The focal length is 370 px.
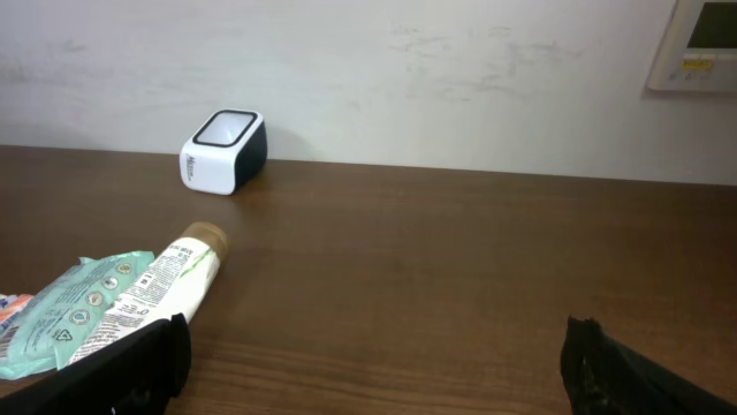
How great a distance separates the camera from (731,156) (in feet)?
1.830

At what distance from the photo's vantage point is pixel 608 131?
0.561 m

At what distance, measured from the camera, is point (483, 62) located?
1.755 feet

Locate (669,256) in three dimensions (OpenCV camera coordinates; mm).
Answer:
(344, 57, 418)

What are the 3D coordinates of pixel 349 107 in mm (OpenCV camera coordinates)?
(-25, -155, 590)

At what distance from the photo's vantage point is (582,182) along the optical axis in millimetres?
579

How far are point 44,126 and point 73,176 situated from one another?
0.184 m

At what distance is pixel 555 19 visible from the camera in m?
0.497

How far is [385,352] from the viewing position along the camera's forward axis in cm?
29.8

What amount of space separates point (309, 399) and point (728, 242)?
0.516 metres

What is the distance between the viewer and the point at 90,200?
51.2cm

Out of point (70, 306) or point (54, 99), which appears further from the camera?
point (54, 99)

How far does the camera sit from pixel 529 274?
38.5 centimetres

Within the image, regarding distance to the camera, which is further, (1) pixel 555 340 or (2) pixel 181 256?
(2) pixel 181 256

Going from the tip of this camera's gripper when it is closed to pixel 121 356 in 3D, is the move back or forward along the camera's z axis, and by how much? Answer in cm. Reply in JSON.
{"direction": "back", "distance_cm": 2.1}

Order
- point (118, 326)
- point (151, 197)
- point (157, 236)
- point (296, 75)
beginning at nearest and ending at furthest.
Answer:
point (118, 326) → point (157, 236) → point (151, 197) → point (296, 75)

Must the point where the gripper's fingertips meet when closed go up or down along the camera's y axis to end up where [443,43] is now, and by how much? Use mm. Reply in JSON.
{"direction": "up", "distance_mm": 266}

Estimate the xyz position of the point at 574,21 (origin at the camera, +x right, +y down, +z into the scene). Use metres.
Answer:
(0.280, -0.248, 0.496)

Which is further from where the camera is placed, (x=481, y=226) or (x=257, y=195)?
(x=257, y=195)

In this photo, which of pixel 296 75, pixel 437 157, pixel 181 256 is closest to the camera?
pixel 181 256

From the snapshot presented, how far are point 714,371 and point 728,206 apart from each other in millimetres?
358

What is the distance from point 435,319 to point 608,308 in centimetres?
16.6

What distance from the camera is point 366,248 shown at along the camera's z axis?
0.422 meters

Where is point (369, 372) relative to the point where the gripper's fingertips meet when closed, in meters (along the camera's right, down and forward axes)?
(0.003, 0.091, 0.187)

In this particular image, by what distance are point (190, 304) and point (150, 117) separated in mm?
461

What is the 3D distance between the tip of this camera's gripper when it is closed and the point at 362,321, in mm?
242

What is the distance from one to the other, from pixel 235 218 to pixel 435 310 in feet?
0.908
